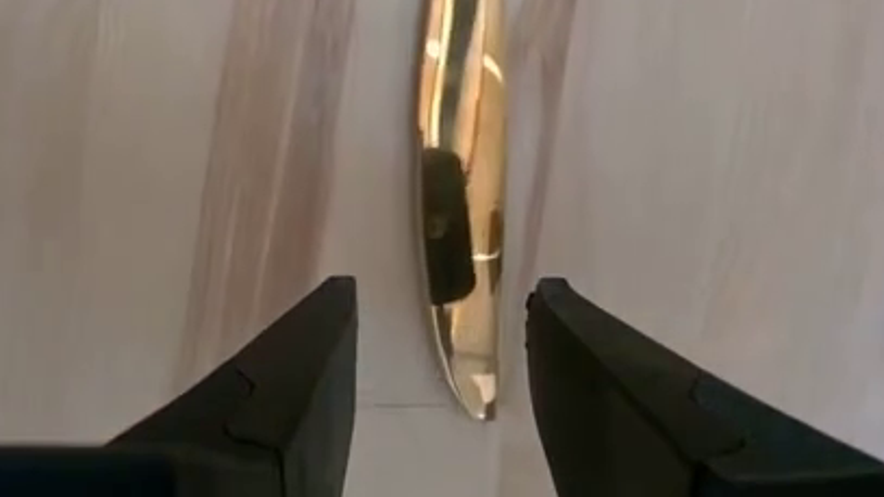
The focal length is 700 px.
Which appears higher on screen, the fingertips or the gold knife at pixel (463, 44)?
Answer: The gold knife at pixel (463, 44).
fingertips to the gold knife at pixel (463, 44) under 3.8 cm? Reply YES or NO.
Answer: NO.
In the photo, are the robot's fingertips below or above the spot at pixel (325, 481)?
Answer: Above.
